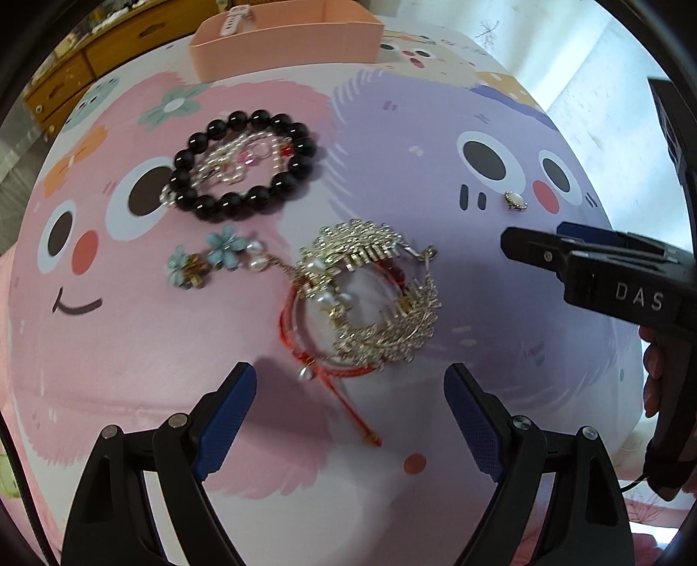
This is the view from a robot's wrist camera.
> In this picture, how far from the camera is the spot at pixel [335, 272] in mm? Number only.
124
> how far away is the spot at pixel [371, 74] from the camera in this shot
Measure in mm. Number only.
185
> what is distance between the spot at pixel [335, 272] and the spot at pixel [411, 278]
Measure in mm. Number only.
42
> Quick one: depth of the spot at pixel [411, 278] in mm? Number only.
140
